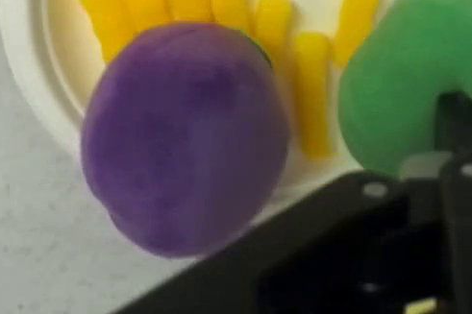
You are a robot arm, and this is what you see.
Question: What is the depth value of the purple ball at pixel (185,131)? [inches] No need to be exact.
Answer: 8 in

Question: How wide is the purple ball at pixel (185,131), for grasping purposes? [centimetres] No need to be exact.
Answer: 7 cm

